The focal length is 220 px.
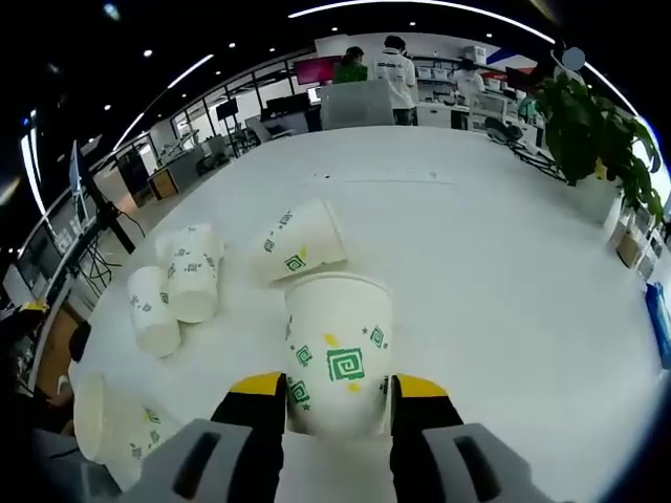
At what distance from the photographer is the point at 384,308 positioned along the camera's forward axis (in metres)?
0.111

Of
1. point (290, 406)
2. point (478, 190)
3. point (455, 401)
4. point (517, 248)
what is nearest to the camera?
point (290, 406)

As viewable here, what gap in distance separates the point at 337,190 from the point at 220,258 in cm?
21.5

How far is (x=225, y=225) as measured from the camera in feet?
1.134

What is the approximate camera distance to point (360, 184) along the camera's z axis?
0.357 m

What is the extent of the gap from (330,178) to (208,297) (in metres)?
0.311

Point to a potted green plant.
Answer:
(587, 126)

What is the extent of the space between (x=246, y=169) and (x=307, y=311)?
0.667 meters

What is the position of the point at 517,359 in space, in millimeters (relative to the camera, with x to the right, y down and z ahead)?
(142, 71, 119)

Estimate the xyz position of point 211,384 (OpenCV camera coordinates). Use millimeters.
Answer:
(-110, 100, 151)

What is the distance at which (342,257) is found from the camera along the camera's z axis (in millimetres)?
202

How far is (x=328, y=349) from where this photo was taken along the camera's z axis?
0.093 meters

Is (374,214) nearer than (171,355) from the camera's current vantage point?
No

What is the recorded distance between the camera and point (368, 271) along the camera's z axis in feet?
0.701

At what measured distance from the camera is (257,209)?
1.191 ft

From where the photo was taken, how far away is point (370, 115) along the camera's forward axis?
3.660 feet

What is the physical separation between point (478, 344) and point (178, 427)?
10.42 inches

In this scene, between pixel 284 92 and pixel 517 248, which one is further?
pixel 284 92
